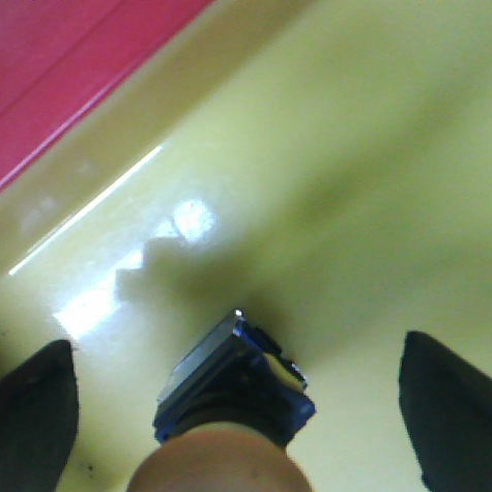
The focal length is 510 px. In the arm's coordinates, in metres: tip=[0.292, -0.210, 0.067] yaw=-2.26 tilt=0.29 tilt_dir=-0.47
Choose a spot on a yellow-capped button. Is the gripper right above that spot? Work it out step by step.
Yellow-capped button: pixel (234, 398)
Spot straight below the gripper: (252, 353)
Offset right in the picture ≈ -0.005 m
Offset up in the picture ≈ -0.012 m
Picture right, in the arm's axes = (cos(yaw), sin(yaw)) = (cos(-2.26), sin(-2.26)) = (-0.636, -0.772)
Picture up, in the arm's axes = (-sin(yaw), cos(yaw)) = (0.772, -0.636)
Move = offset right · picture right + offset up · picture up = -0.005 · (-0.636, -0.772) + (-0.012) · (0.772, -0.636) = (-0.006, 0.011) m
New position = tip + move = (0.292, -0.210) + (-0.006, 0.011) = (0.286, -0.199) m
Length of the move = √((-0.006)² + 0.011²) = 0.013 m
Lined up (within 0.02 m)? 0.013 < 0.02, so yes
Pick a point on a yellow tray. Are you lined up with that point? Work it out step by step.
Yellow tray: pixel (374, 186)
Spot straight below the gripper: (252, 353)
Offset right in the picture ≈ 0.039 m
Offset up in the picture ≈ 0.042 m
Picture right, in the arm's axes = (cos(yaw), sin(yaw)) = (cos(-2.26), sin(-2.26)) = (-0.636, -0.772)
Picture up, in the arm's axes = (-sin(yaw), cos(yaw)) = (0.772, -0.636)
Move = offset right · picture right + offset up · picture up = 0.039 · (-0.636, -0.772) + 0.042 · (0.772, -0.636) = (0.008, -0.057) m
New position = tip + move = (0.292, -0.210) + (0.008, -0.057) = (0.300, -0.267) m
Length of the move = √(0.008² + (-0.057)²) = 0.058 m
Lined up (within 0.02 m)? 0.058 ≥ 0.02, so no
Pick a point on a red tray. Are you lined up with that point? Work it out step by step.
Red tray: pixel (2, 93)
Spot straight below the gripper: (252, 353)
Offset right in the picture ≈ -0.079 m
Offset up in the picture ≈ 0.075 m
Picture right, in the arm's axes = (cos(yaw), sin(yaw)) = (cos(-2.26), sin(-2.26)) = (-0.636, -0.772)
Picture up, in the arm's axes = (-sin(yaw), cos(yaw)) = (0.772, -0.636)
Move = offset right · picture right + offset up · picture up = -0.079 · (-0.636, -0.772) + 0.075 · (0.772, -0.636) = (0.108, 0.013) m
New position = tip + move = (0.292, -0.210) + (0.108, 0.013) = (0.400, -0.197) m
Length of the move = √(0.108² + 0.013²) = 0.109 m
Lined up (within 0.02 m)? 0.109 ≥ 0.02, so no
